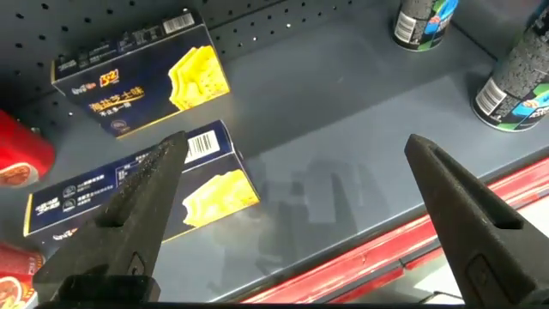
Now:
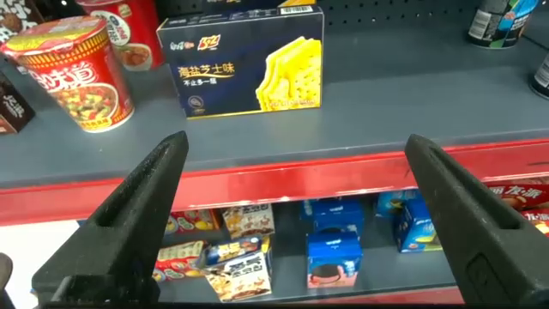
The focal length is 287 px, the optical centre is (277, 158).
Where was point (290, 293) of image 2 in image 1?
hidden
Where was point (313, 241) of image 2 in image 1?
hidden
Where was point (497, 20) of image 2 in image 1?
[423, 25]
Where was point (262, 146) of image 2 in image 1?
[212, 287]
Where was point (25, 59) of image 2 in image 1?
out of view
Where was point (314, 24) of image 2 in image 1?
[226, 164]
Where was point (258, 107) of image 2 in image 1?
[192, 229]
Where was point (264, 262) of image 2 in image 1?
hidden
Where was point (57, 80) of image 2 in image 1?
out of view
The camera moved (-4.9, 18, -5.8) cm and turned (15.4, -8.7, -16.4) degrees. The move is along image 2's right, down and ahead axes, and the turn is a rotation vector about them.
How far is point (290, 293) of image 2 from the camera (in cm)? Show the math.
Match in image 1: hidden, so can't triangulate
Depth by eye ≈ 59.1 cm
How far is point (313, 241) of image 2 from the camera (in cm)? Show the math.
Match in image 1: hidden, so can't triangulate
Depth by eye ≈ 52.2 cm
